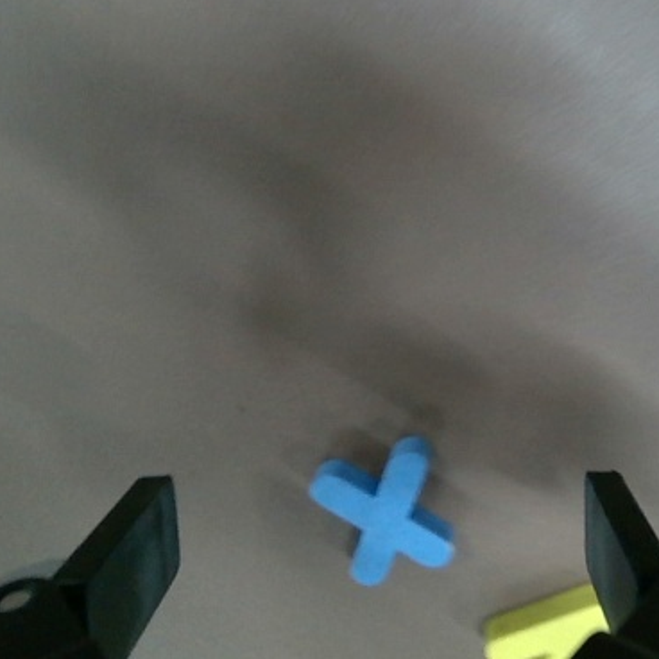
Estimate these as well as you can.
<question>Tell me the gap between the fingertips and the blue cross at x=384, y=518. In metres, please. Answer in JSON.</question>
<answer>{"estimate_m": 0.011}</answer>
